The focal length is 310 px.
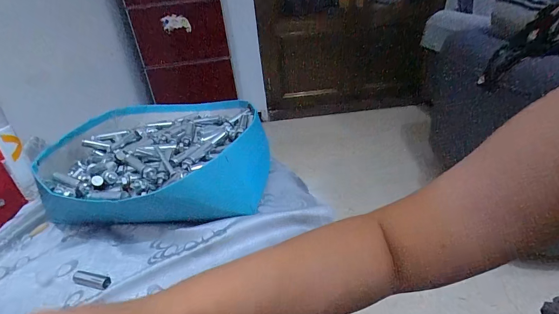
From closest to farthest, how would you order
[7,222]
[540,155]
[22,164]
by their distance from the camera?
[540,155], [7,222], [22,164]

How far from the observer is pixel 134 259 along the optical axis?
13.58 inches

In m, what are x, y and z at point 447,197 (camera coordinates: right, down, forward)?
(0.157, 0.038, 0.288)

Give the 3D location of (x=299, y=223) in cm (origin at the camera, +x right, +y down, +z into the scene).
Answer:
(2.4, 7.8, 36.5)

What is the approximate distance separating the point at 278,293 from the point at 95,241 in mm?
260

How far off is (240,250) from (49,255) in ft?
0.733

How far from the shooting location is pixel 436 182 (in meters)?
0.299

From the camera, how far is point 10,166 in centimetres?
47.6

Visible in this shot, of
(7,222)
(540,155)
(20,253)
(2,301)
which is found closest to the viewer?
(540,155)

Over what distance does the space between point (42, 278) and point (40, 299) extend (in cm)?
2.7

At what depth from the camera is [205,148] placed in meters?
0.397

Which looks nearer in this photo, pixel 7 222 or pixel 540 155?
pixel 540 155

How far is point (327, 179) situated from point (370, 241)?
26.8 centimetres

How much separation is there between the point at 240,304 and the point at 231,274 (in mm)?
21

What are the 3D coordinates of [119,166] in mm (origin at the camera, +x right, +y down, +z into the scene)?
(-190, 12, 367)

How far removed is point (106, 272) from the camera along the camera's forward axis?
328mm

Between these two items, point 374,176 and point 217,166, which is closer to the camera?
point 217,166

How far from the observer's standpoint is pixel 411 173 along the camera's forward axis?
1.856 feet

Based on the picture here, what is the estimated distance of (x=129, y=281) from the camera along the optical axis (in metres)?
0.308

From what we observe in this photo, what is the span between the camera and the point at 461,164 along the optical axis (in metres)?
0.281

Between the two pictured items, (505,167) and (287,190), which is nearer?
(505,167)

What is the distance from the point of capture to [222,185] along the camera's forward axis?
395 mm

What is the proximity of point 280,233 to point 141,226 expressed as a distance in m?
0.175
